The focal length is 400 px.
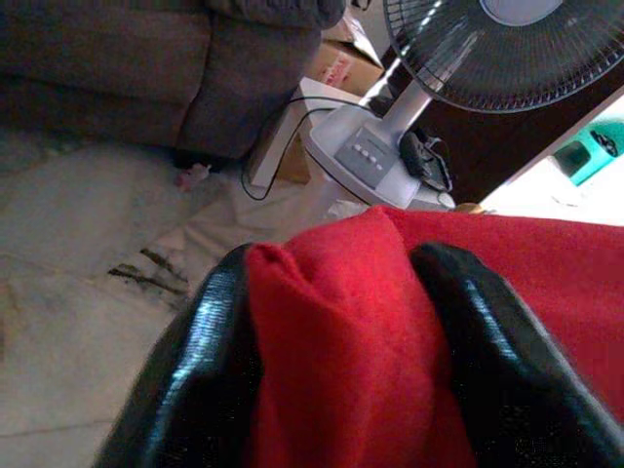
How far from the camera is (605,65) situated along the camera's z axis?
1.600 feet

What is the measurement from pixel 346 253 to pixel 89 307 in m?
0.786

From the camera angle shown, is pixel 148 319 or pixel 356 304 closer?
pixel 356 304

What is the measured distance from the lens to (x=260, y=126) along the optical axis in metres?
0.922

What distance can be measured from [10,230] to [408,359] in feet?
2.960

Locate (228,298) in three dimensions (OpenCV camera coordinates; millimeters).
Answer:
(-15, 11, 65)

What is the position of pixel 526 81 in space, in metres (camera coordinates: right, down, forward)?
(0.286, -0.208, 0.529)

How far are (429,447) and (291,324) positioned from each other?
30mm

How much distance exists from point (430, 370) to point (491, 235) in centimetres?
5.7

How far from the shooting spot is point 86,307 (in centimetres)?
72.0

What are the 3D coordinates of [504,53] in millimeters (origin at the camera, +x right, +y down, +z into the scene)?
(249, -239, 512)

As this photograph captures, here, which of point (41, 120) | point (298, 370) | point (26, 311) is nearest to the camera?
point (298, 370)

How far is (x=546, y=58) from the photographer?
0.498 m

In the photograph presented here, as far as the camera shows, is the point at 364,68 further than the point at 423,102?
Yes

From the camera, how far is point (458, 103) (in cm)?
58.4

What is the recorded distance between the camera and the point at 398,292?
0.073 meters

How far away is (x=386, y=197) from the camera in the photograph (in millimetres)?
703

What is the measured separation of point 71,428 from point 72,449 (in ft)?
0.103

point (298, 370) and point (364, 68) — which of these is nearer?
point (298, 370)

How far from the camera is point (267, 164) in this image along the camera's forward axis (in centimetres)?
100.2

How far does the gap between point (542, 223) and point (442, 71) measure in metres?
0.525

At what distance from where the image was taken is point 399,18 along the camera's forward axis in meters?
0.542

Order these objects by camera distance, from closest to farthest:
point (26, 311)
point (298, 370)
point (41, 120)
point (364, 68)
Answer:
point (298, 370)
point (26, 311)
point (41, 120)
point (364, 68)
